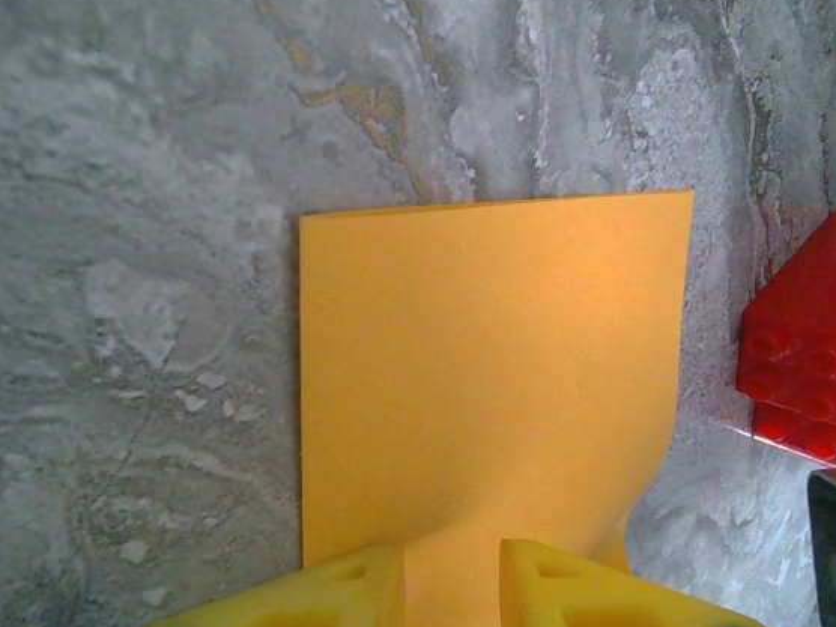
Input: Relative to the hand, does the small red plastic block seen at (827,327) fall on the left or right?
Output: Right
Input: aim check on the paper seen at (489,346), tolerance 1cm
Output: No
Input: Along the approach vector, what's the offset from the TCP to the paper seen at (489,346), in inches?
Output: 0.6in
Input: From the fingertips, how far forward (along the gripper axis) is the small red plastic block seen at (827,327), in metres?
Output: 0.079m
